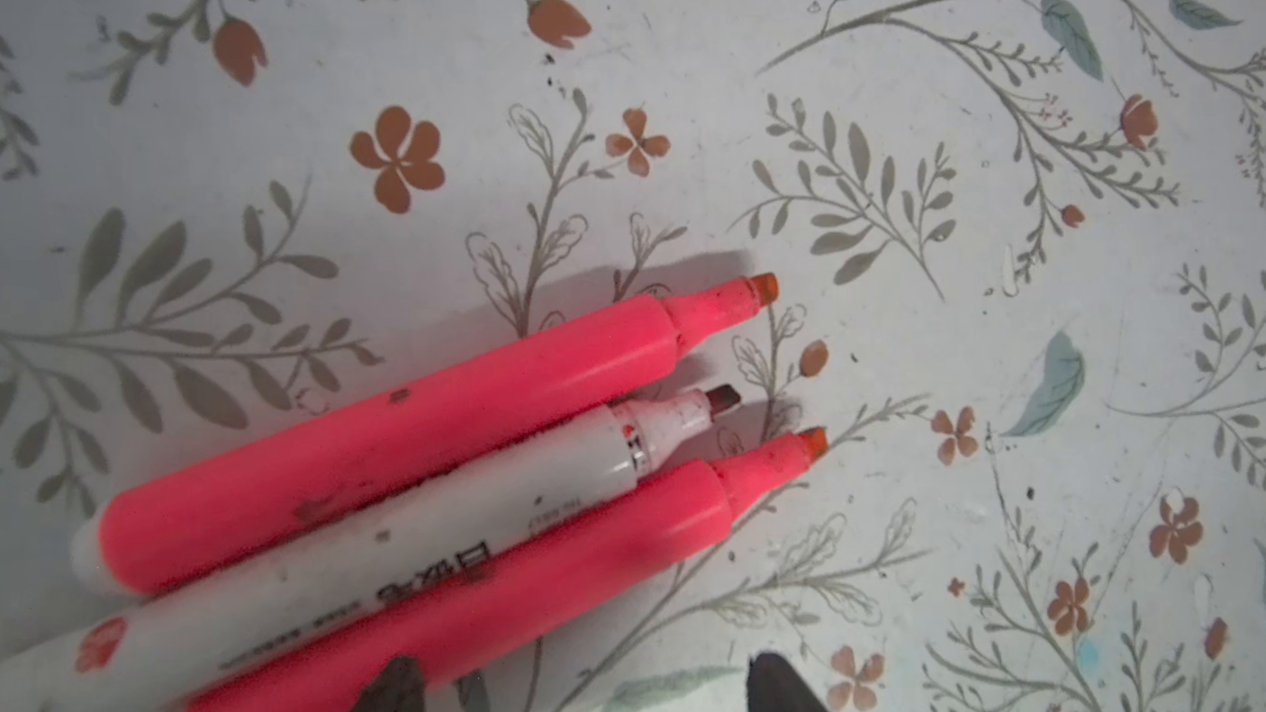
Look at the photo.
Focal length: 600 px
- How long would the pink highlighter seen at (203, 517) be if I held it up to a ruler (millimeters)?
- roughly 121 millimetres
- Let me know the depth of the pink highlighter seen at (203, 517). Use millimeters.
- roughly 92 millimetres
